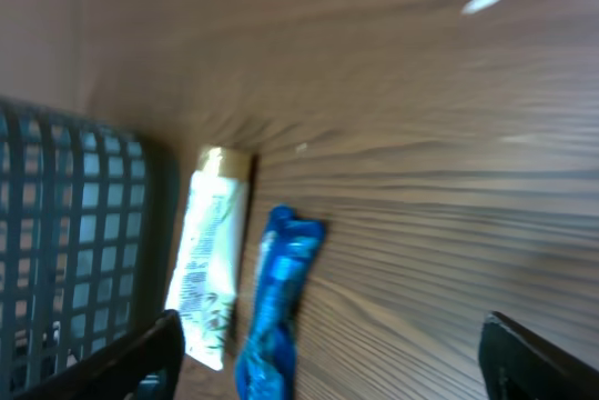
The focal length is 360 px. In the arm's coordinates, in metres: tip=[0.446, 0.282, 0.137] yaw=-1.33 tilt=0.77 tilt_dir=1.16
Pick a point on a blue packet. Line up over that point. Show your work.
Blue packet: at (264, 367)
Going straight down, the gripper lands at: (484, 260)
Error right in the picture ≈ -0.160 m
Error up in the picture ≈ -0.098 m
Picture right, in the arm's axes = (cos(yaw), sin(yaw)) = (cos(-1.33), sin(-1.33)) = (0.238, -0.971)
Picture up, in the arm's axes = (-sin(yaw), cos(yaw)) = (0.971, 0.238)
Move = error right * picture right + error up * picture up = -0.160 * (0.238, -0.971) + (-0.098) * (0.971, 0.238) = (-0.133, 0.132) m
Goal = tip + move = (0.446, 0.282) + (-0.133, 0.132) = (0.313, 0.414) m
Length of the move = sqrt((-0.133)^2 + 0.132^2) = 0.187 m
Already lined up (within 0.02 m)? 0.187 >= 0.02, so no
